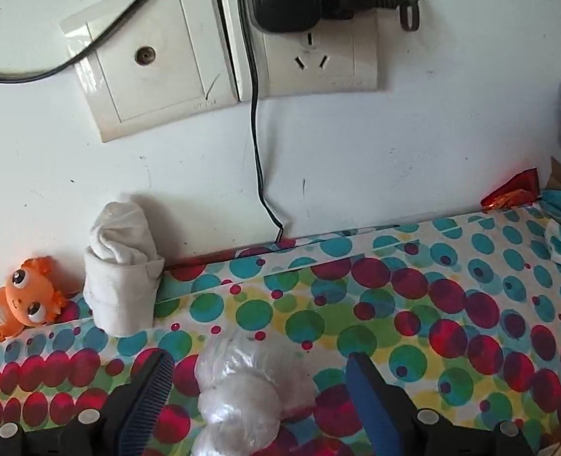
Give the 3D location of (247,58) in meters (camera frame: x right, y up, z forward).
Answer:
(-0.015, 0.091, 0.142)

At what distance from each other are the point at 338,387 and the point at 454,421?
0.242 feet

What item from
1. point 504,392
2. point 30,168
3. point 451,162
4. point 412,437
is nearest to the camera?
point 412,437

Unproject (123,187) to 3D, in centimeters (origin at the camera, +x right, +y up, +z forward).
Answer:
(-10.4, 3.0, 18.4)

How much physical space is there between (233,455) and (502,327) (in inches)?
7.46

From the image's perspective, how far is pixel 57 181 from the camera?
0.544ft

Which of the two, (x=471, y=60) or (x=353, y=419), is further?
(x=471, y=60)

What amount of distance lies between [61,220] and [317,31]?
0.21 metres

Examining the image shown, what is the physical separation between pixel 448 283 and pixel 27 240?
13.07 inches

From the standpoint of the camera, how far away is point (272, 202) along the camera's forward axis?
0.22m

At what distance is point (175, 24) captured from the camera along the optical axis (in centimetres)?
12.5

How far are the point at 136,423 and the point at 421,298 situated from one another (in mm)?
186

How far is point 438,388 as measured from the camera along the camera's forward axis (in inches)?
5.52

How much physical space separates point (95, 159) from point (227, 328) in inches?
5.58

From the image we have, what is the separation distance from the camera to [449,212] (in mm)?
257

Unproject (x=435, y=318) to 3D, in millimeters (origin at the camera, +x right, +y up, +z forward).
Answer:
(105, -56, 177)

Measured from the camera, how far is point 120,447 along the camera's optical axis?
0.05m

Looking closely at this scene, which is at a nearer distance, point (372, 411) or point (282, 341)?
point (372, 411)

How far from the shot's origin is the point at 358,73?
162mm

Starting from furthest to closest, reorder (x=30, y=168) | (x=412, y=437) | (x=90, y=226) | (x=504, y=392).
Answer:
(x=90, y=226) > (x=30, y=168) > (x=504, y=392) > (x=412, y=437)

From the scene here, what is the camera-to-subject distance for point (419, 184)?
0.753 ft

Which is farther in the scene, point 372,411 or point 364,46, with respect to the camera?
point 364,46

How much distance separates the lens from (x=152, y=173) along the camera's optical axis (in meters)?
0.18
